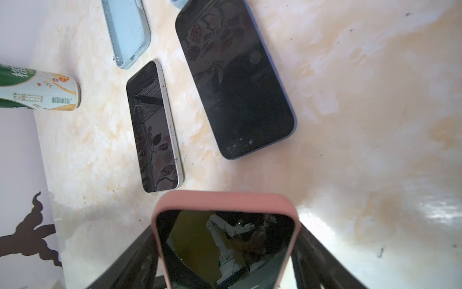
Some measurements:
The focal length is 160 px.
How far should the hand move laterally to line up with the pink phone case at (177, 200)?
Left: 2.4 cm
